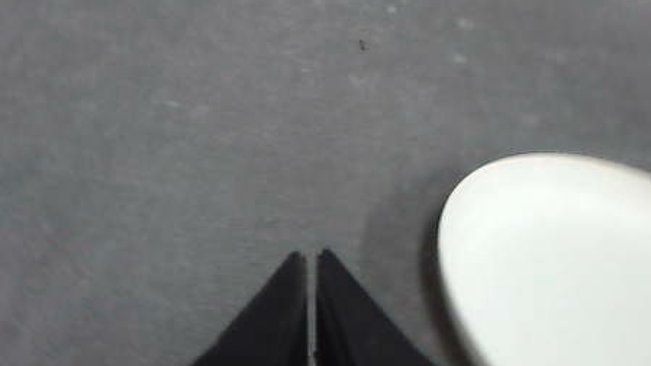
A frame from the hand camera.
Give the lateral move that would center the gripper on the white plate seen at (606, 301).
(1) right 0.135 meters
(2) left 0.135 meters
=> 1
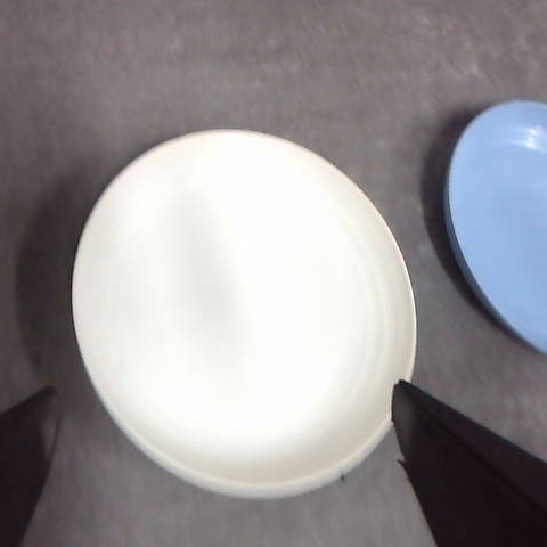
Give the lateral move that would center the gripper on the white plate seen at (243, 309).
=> Right 0.008 meters.
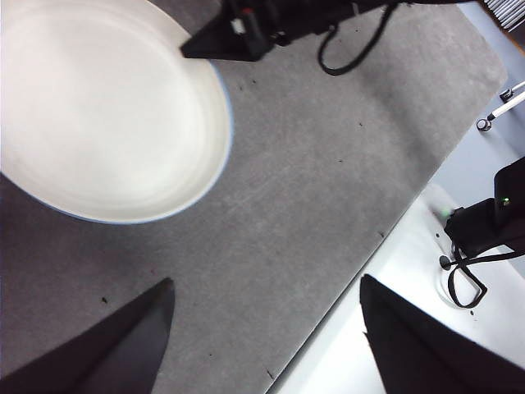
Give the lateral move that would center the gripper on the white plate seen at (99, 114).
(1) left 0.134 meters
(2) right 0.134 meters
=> 1
